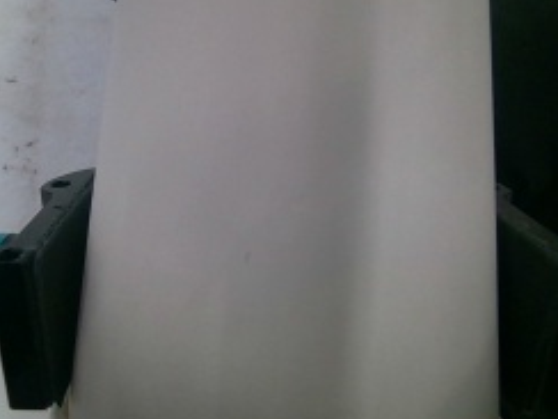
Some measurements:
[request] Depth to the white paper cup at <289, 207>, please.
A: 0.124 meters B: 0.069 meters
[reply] B
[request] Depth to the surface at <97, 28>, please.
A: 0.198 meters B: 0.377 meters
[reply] A
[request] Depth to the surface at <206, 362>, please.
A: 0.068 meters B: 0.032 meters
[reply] A
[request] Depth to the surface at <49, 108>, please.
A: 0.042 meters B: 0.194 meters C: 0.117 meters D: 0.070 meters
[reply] B
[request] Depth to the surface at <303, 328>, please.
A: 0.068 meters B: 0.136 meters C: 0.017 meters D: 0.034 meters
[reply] A
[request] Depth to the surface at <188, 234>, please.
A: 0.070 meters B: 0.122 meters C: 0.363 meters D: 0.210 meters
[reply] A
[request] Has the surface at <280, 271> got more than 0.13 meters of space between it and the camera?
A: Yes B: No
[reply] B
